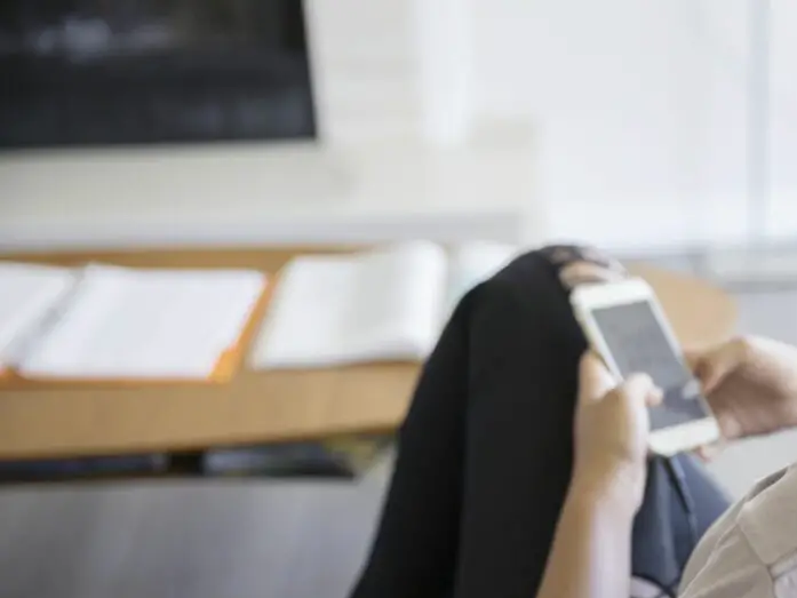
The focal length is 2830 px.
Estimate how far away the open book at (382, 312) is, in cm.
257.3
